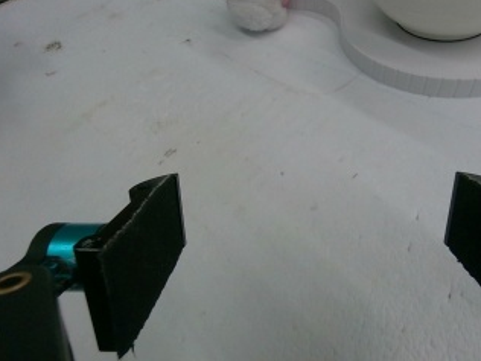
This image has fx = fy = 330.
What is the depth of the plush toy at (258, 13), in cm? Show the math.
Real span ≈ 4.9 cm
Edge pixels: (232, 13), (286, 13)
Apparent span = 286 - 232 = 54 px
Distance = focal length * real span / apparent span = 330 * 4.9 / 54 = 29.9 cm
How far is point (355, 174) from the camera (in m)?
0.197
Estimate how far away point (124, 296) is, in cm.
6.9
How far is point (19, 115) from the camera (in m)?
0.284
